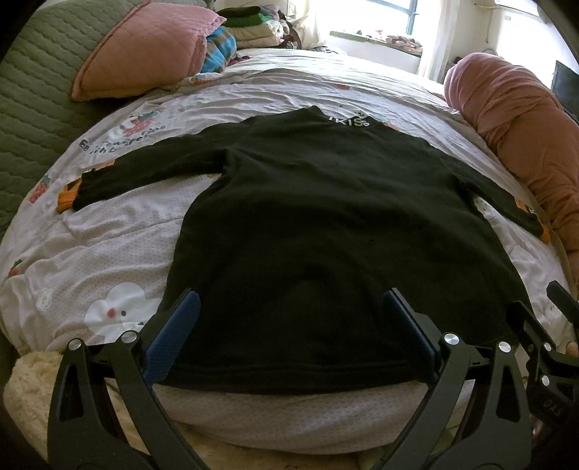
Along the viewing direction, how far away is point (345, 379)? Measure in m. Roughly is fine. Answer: around 0.13 m
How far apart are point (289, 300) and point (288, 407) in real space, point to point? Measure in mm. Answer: around 86 mm
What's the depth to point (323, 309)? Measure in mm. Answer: around 168 mm
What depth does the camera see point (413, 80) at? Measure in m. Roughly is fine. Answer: around 1.03 m
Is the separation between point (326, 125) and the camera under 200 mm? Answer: no
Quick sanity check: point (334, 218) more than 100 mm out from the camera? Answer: yes
